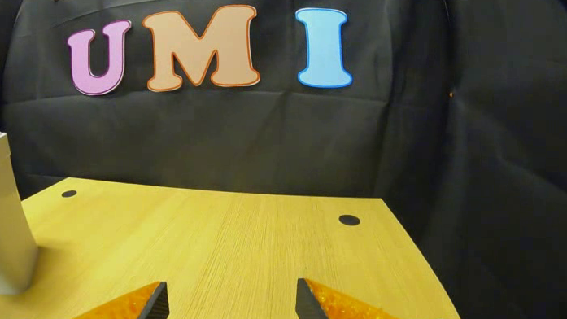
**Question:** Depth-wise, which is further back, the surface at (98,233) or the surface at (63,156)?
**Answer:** The surface at (63,156).

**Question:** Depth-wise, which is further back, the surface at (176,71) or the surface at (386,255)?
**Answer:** The surface at (176,71).

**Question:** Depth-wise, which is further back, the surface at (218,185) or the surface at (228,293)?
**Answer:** The surface at (218,185).

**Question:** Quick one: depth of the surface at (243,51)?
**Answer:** About 71.1 cm.

